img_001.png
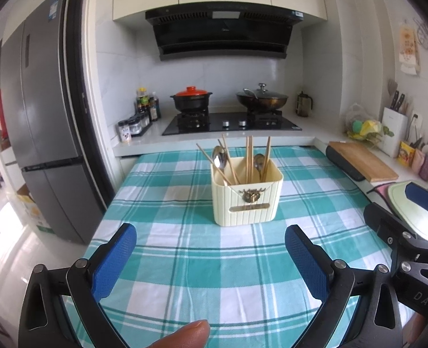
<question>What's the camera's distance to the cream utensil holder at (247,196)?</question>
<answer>378 mm.</answer>
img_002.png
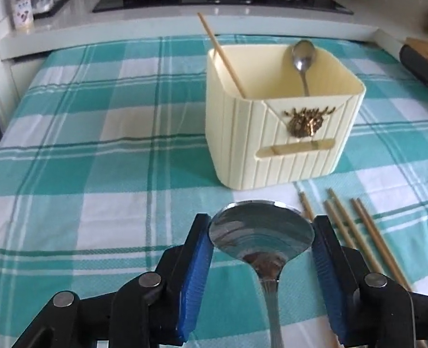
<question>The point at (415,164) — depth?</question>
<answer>385 mm.</answer>
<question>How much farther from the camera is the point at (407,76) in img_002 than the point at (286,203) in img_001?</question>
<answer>112 mm.</answer>
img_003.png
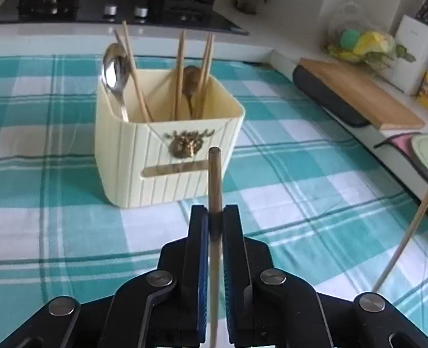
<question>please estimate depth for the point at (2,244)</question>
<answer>288 mm.</answer>
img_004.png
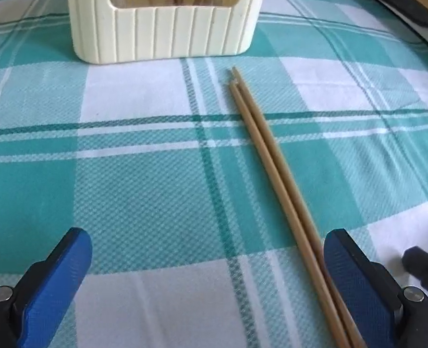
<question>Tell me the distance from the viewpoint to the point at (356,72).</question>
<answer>277 mm.</answer>
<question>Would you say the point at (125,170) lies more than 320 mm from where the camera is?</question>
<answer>No.</answer>
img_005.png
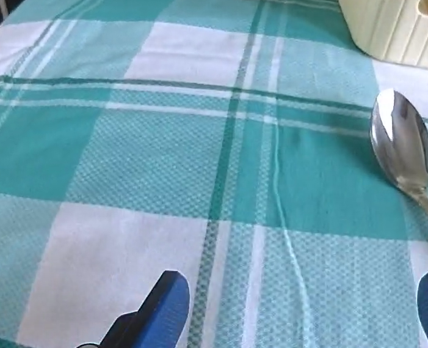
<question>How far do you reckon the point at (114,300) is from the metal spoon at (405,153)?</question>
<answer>166 mm.</answer>
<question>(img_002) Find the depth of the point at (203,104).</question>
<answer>468 mm.</answer>
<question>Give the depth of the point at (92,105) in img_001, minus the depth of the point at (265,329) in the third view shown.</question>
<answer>539 mm.</answer>
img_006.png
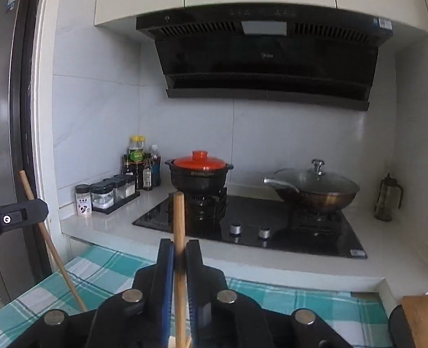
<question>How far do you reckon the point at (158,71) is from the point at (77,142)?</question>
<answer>573 mm.</answer>
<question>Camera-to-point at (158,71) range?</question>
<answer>1169 mm.</answer>
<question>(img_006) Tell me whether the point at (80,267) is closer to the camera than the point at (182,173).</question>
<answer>Yes.</answer>
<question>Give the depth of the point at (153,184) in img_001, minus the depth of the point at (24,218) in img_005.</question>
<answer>421 mm.</answer>
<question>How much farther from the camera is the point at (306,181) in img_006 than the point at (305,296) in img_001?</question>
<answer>522 mm.</answer>
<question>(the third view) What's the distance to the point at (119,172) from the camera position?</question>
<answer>342 mm.</answer>
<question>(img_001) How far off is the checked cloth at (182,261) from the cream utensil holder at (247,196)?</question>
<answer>199 mm.</answer>
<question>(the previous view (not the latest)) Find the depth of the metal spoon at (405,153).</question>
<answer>188 mm.</answer>
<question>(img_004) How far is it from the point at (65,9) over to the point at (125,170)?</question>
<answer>231 mm.</answer>
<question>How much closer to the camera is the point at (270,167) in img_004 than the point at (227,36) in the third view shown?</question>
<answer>671 mm.</answer>
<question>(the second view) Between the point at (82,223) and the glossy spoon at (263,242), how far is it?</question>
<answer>261 mm.</answer>
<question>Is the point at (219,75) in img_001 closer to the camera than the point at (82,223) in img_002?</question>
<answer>No.</answer>
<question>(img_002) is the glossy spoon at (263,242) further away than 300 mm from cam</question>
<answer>No.</answer>
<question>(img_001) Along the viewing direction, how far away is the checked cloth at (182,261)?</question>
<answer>347 mm.</answer>
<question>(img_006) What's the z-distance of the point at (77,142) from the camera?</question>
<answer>819 mm.</answer>
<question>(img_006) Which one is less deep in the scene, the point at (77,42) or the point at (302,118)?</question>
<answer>The point at (77,42).</answer>
